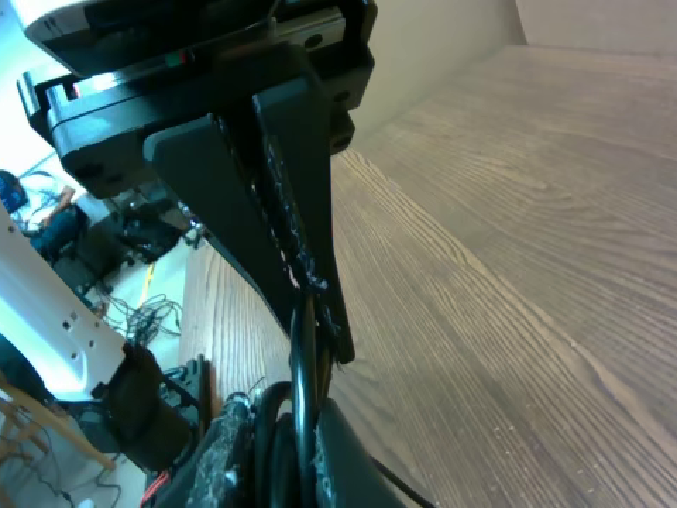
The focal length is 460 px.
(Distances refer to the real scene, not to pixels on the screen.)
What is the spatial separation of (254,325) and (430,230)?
27.4 cm

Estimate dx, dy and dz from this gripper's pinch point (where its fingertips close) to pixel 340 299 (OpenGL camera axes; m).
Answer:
(0.009, 0.021, -0.036)

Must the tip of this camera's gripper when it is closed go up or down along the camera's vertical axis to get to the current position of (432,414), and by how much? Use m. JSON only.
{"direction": "down", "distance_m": 0.104}

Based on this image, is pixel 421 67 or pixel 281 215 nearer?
pixel 281 215

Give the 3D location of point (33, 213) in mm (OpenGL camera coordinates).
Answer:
(-2164, 285, -3045)

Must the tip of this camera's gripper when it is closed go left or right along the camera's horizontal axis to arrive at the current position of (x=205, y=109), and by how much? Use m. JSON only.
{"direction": "left", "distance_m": 0.025}

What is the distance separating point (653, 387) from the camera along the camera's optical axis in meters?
0.341

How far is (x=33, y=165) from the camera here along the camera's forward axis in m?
3.228

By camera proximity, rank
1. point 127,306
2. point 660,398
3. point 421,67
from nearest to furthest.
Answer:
point 660,398
point 421,67
point 127,306

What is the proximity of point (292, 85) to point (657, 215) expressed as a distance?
457 millimetres

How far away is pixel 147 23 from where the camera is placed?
96mm

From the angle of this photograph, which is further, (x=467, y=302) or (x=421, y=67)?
(x=421, y=67)

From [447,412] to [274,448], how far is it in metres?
0.356

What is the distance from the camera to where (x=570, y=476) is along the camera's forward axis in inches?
12.68

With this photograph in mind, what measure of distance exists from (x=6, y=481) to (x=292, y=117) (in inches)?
105.86

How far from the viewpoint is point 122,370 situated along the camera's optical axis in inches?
15.98

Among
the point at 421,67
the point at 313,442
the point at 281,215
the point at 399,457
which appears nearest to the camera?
the point at 313,442

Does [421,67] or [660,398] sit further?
[421,67]

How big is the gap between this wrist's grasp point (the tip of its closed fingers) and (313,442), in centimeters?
1.8

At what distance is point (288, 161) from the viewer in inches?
4.65

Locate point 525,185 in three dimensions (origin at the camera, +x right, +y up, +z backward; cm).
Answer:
(22.8, 8.4, -58.3)

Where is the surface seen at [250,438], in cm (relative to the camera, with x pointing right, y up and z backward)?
(-1.4, -3.0, -7.3)

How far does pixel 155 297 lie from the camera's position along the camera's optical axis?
2.915 m

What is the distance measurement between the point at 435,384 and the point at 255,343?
0.266 m

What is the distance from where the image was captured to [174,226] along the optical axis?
3.330 metres

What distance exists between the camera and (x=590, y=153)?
0.570 meters

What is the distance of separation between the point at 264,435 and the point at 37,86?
102 millimetres
